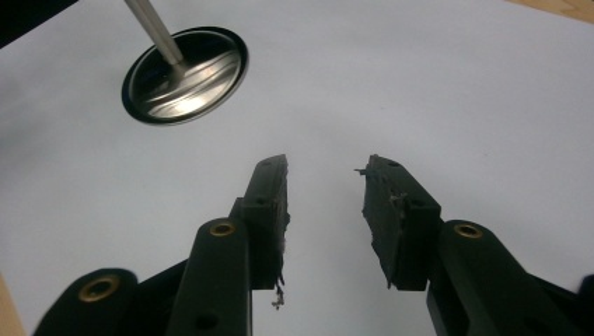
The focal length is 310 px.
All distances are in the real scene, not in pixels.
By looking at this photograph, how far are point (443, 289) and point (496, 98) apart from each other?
242 mm

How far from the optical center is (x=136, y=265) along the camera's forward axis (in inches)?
9.32

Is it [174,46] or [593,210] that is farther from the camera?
[174,46]

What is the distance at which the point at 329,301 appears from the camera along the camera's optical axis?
20.0cm

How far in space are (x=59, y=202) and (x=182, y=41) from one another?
0.21 meters

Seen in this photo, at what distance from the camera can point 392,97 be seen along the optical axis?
270 millimetres

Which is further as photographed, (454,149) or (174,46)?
(174,46)

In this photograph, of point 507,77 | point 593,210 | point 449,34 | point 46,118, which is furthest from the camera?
point 46,118

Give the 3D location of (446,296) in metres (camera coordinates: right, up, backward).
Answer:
(0.032, -0.028, -0.065)

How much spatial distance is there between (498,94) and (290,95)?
0.18 m

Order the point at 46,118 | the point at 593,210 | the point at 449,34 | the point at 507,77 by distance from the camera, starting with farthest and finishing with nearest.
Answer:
the point at 46,118
the point at 449,34
the point at 507,77
the point at 593,210

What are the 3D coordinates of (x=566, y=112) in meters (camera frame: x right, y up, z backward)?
(0.208, 0.042, -0.233)

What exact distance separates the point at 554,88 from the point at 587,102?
0.078 feet

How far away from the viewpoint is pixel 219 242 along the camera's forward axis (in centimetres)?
6.6

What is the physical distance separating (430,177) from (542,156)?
0.08m

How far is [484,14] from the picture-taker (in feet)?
0.98

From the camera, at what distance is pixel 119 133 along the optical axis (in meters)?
0.31

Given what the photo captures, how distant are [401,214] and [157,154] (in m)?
0.27

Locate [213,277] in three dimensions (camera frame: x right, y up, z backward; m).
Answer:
(-0.015, -0.021, -0.056)

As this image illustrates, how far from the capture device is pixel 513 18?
0.29 metres

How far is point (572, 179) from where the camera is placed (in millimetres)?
209

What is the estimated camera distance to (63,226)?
0.879ft

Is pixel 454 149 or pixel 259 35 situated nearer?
pixel 454 149
